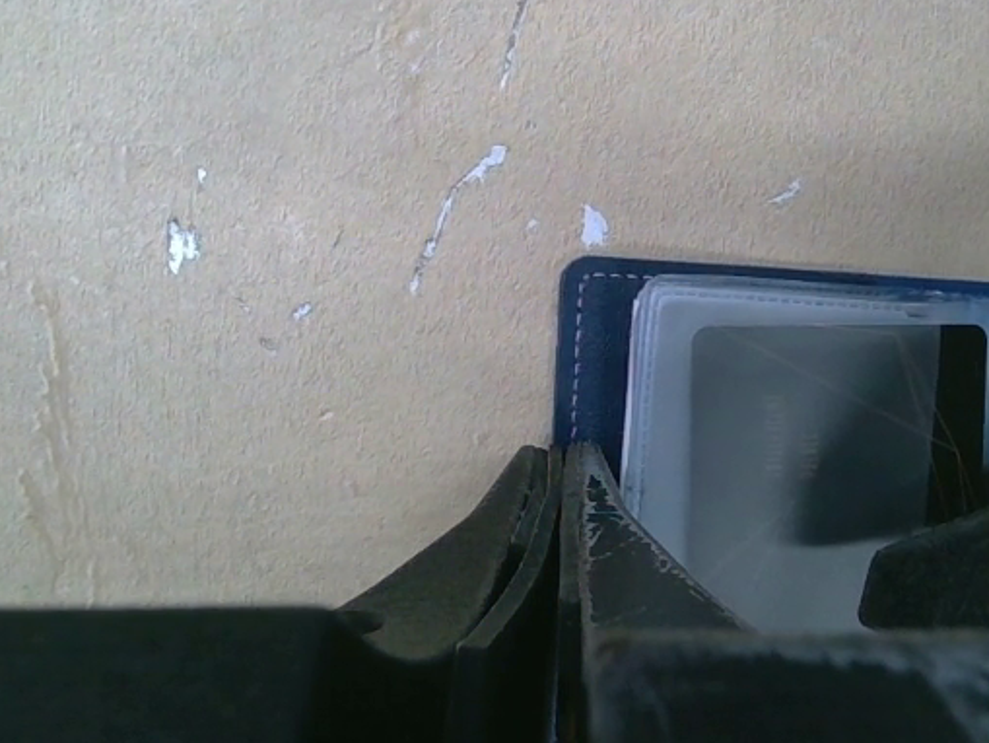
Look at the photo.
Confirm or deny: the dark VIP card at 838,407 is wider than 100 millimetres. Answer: Nope.
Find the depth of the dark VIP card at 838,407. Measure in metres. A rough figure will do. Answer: 0.15 metres.
